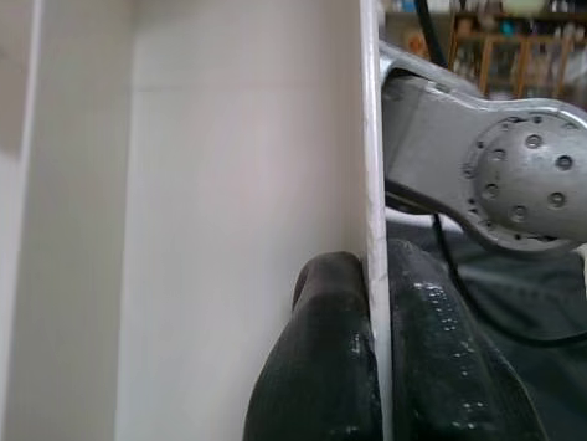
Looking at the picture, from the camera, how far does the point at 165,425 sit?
0.132 meters

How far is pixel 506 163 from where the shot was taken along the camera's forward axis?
192 mm

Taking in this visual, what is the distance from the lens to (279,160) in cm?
14.5

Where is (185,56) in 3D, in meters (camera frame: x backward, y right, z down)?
(-0.167, -0.035, -0.053)

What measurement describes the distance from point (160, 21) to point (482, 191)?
13.6 centimetres

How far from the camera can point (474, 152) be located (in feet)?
0.653

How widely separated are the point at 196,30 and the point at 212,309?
0.092 meters

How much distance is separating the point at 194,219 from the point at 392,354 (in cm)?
9.2

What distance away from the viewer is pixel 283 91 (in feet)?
0.502

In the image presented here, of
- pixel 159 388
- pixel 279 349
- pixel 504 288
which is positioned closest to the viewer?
pixel 279 349

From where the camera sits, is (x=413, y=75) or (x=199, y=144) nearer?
(x=199, y=144)

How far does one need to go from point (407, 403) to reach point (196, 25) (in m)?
0.145

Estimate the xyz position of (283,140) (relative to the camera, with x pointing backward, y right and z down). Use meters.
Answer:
(-0.147, -0.002, -0.023)

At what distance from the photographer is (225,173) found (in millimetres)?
148

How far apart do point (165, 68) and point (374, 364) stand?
5.32 inches

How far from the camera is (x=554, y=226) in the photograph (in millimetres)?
189

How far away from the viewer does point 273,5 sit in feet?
0.529

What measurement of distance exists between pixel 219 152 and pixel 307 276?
0.081m

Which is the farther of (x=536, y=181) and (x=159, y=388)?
(x=536, y=181)

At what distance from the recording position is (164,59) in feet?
0.555

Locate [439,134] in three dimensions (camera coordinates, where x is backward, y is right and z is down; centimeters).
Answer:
(-20.4, 6.1, -3.5)

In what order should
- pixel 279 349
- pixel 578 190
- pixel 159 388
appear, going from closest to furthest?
1. pixel 279 349
2. pixel 159 388
3. pixel 578 190

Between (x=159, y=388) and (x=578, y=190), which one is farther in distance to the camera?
(x=578, y=190)
